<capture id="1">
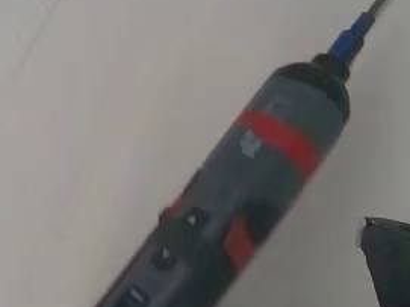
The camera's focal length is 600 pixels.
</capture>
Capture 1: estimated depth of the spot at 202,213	7.8 inches
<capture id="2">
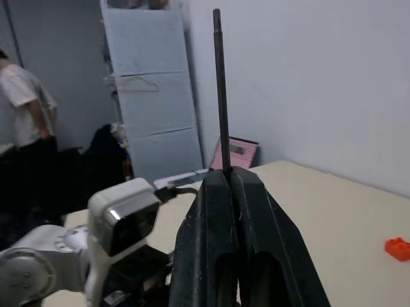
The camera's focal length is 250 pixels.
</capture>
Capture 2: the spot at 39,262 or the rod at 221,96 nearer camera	The rod at 221,96
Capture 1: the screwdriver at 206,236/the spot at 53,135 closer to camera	The screwdriver at 206,236
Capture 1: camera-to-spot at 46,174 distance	10.7 inches
